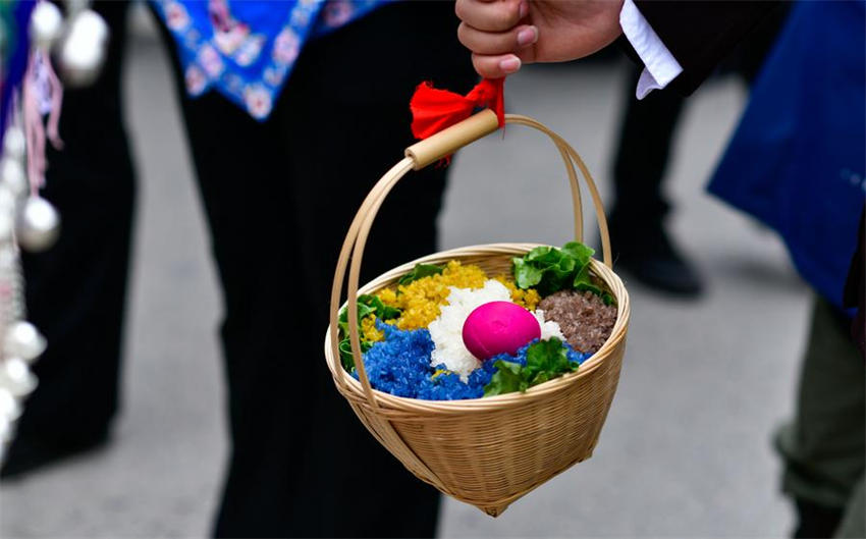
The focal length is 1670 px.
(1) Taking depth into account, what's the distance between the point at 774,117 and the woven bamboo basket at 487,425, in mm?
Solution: 768 millimetres.
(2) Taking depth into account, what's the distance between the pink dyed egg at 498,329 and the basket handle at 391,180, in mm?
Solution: 135 millimetres.
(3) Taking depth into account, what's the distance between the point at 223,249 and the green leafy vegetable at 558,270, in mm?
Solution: 526 millimetres.
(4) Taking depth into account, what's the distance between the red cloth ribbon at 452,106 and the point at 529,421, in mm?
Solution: 242 millimetres.
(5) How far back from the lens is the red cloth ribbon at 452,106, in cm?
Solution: 124.0 centimetres.
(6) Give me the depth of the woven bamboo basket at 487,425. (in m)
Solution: 1.175 metres.
